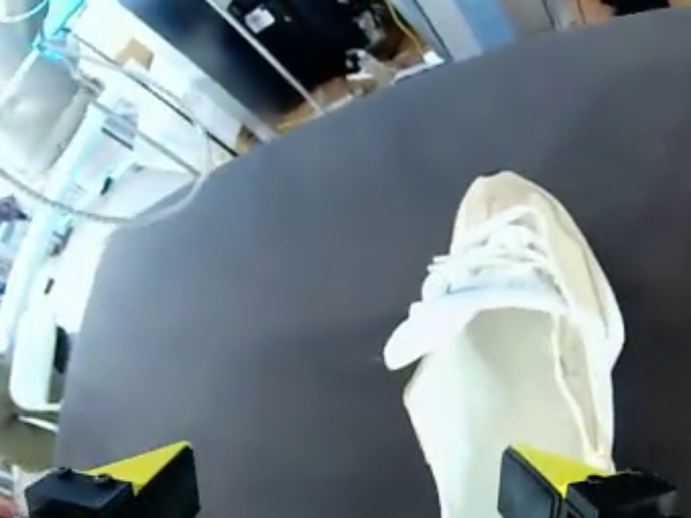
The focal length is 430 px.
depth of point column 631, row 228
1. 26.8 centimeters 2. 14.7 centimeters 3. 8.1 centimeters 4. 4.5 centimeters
1
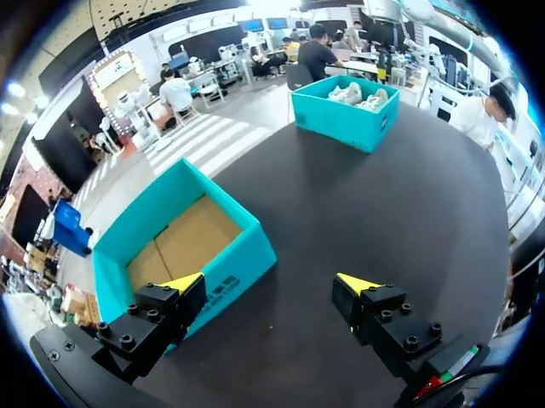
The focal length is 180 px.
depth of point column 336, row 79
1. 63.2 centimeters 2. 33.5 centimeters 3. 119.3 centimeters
1
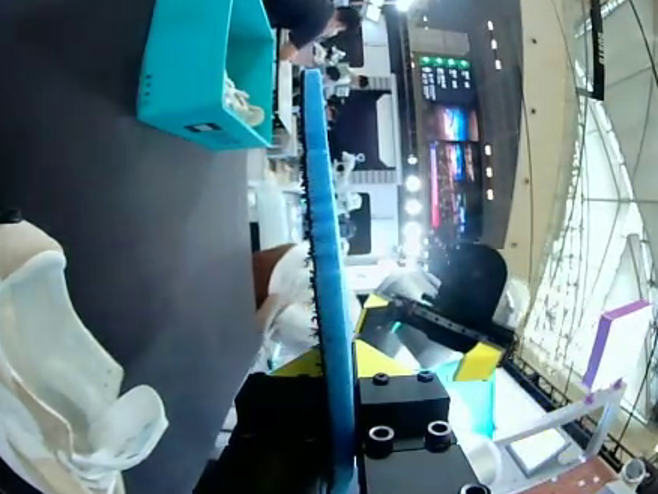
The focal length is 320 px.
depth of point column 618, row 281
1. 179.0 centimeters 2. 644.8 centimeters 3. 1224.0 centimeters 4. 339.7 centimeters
4
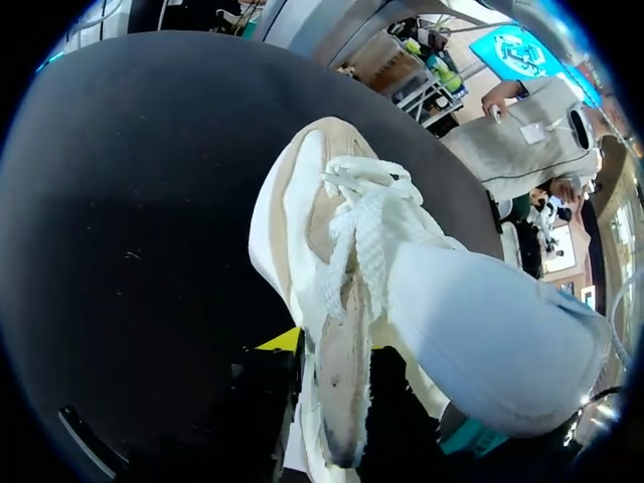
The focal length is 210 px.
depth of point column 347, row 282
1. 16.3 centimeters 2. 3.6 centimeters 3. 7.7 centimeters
3
